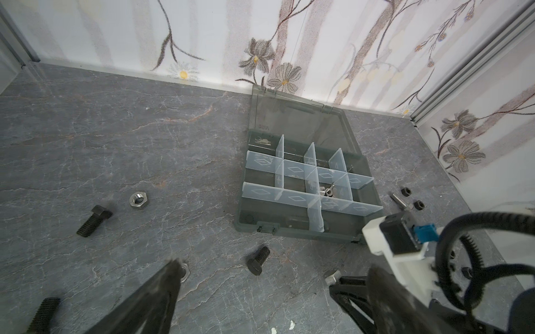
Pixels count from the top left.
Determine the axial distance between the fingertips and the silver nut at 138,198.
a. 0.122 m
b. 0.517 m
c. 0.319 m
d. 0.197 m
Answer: d
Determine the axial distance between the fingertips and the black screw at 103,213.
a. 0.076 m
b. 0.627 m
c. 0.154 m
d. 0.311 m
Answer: c
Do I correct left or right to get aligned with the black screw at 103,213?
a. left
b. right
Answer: a
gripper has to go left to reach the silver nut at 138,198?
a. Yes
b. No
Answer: a
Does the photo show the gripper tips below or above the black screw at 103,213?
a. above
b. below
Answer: b
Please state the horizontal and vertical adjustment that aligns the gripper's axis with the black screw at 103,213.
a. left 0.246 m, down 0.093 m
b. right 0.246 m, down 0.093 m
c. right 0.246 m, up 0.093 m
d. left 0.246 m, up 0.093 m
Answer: a
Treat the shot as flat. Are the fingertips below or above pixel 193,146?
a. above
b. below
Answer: b
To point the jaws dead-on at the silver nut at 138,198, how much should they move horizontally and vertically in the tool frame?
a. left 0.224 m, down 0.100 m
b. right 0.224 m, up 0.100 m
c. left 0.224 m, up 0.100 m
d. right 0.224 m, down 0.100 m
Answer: a
